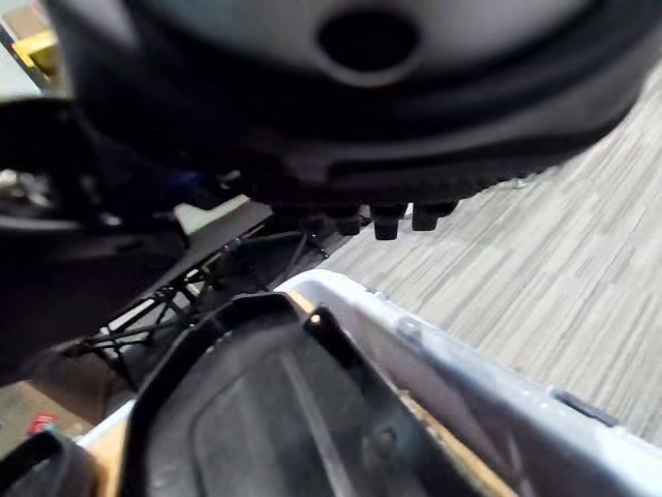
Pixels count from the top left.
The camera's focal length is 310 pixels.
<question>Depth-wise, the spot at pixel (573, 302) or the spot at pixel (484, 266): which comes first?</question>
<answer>spot at pixel (573, 302)</answer>
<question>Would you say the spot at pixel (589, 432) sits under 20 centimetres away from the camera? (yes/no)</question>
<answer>Yes</answer>
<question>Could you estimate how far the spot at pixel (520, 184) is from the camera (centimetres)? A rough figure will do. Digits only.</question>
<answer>113</answer>
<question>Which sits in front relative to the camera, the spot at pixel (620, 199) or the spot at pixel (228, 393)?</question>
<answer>spot at pixel (228, 393)</answer>
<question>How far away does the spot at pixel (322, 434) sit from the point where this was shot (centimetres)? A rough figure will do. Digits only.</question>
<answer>16</answer>
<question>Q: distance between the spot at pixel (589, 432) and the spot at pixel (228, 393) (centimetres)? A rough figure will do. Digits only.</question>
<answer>19</answer>
